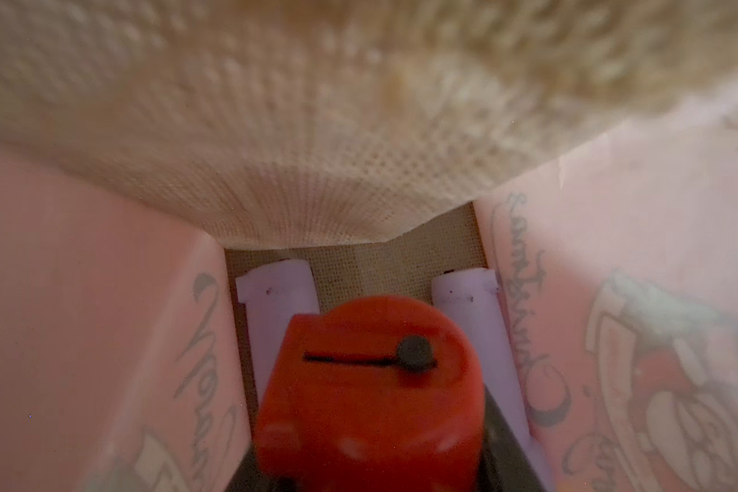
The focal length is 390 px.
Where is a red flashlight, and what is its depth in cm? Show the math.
Location: (369, 389)
Endpoints: (256, 424), (483, 424)
Size in the image = 483 - 256 = 227 px
Physical size: about 3.7 cm
Depth = focal length * physical size / size in the image = 390 * 3.7 / 227 = 6.4 cm
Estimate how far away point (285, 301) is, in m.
0.188
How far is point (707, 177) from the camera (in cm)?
12.8
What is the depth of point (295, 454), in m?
0.060
